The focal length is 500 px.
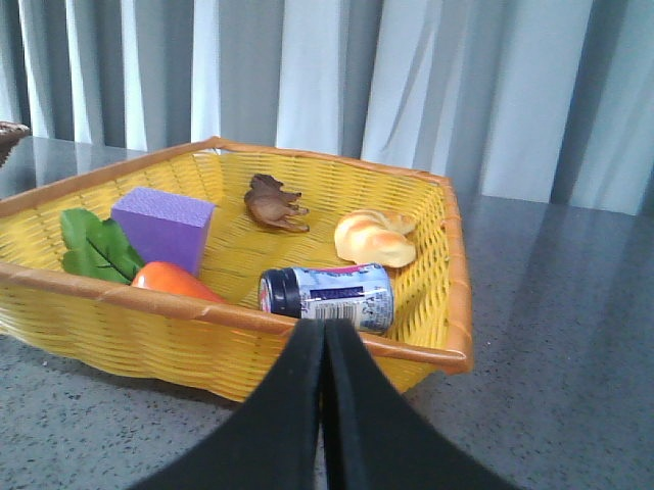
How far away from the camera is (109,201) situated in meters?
0.400

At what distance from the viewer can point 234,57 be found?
0.744 metres

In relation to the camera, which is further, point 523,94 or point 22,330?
point 523,94

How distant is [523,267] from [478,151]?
0.298m

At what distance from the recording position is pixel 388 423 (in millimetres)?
72

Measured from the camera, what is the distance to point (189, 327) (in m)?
0.238

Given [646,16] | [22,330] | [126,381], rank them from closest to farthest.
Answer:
[22,330] → [126,381] → [646,16]

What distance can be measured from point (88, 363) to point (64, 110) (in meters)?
0.663

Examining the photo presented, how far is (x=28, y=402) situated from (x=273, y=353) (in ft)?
0.459

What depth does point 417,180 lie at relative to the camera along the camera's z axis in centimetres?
56.9

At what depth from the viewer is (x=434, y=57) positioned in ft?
2.241

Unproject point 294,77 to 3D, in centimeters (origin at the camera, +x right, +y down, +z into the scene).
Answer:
(-4.2, -22.7, 73.1)

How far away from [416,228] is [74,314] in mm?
344

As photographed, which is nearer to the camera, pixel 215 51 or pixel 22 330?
pixel 22 330

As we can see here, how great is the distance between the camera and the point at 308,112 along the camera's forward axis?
2.445ft

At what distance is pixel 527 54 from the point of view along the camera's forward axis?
0.667 metres

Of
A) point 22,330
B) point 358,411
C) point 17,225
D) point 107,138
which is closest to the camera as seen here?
point 358,411

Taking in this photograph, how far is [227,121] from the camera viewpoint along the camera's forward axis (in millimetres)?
771

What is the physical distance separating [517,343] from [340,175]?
11.14 inches

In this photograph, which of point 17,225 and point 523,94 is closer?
point 17,225

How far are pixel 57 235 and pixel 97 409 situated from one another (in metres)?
0.131

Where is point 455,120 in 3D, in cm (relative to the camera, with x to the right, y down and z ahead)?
(18.9, -16.2, 72.7)

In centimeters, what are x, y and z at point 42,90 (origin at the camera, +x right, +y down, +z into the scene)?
(-44.1, -22.4, 79.6)
